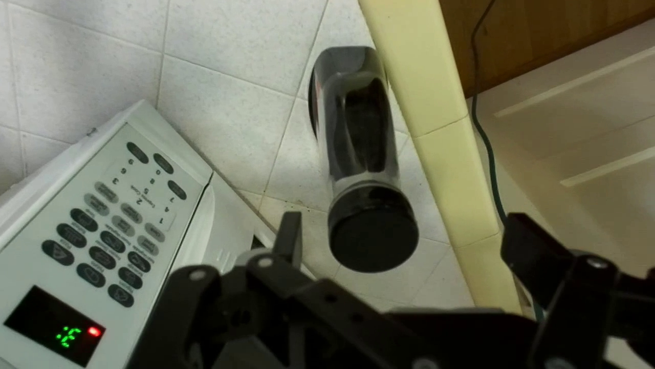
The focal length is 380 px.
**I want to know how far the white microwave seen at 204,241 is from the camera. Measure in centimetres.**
25.3

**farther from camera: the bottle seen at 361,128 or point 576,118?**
point 576,118

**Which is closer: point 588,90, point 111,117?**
point 111,117

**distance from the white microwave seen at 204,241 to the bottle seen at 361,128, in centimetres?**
13.4

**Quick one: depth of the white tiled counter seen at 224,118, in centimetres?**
32.6

